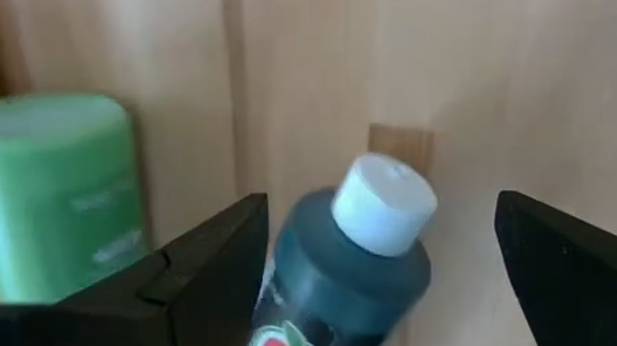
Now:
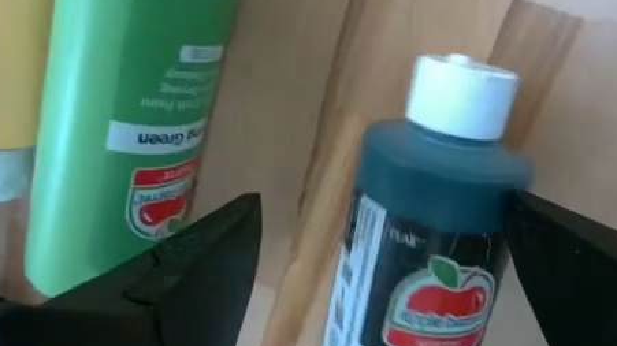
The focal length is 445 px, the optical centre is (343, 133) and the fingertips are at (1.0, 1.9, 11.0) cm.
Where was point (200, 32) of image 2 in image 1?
[106, 236]
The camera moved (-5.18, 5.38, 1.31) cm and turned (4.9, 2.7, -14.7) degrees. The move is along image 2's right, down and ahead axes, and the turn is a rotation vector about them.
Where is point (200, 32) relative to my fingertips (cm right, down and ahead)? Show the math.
In image 1: (106, 236)
Lens distortion: small
Without the rotation = (106, 236) rotated by (-4.9, -2.7, 14.7) degrees = (49, 210)
Disparity in y = 210 − 32 = 178 px
Pixels from centre = 210 − 133 = 77 px
Depth = (focal length × move down − pixels from centre × move ahead) / disparity = (445 × 5.38 − 77 × 1.31) / 178 = (2394.1 − 100.87) / 178 = 2293.23 / 178 = 12.9 cm
Right of the camera = (x − centre x) × depth / focal length = (200 − 343) × 12.9 / 445 = -4.1 cm
Down from the camera = (y − centre y) × depth / focal length = (32 − 133) × 12.9 / 445 = -2.9 cm
Offset = (right, down, depth) − fingertips = (-4.1, -2.9, 12.9) − (1.0, 1.9, 11.0) = (-5.1, -4.8, 1.9) cm
Between the fingers? no
